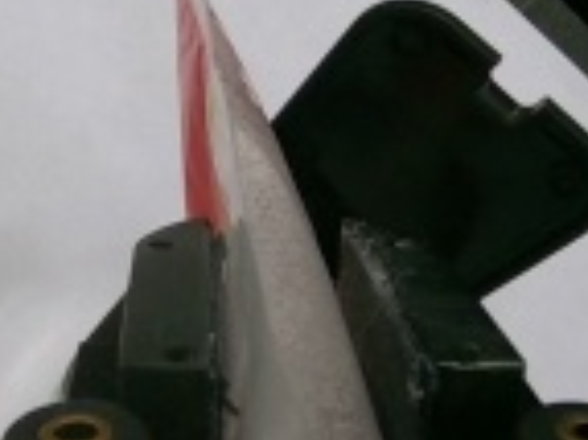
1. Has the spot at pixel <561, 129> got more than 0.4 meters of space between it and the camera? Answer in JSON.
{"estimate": false}
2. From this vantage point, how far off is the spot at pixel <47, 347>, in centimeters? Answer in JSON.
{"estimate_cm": 29.4}
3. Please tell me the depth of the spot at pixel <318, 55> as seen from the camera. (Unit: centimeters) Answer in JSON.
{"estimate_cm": 40.4}
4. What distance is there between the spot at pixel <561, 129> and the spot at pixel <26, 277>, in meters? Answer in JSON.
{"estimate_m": 0.183}
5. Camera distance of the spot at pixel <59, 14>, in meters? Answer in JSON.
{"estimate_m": 0.353}
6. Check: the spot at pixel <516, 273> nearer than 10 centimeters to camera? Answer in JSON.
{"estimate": false}
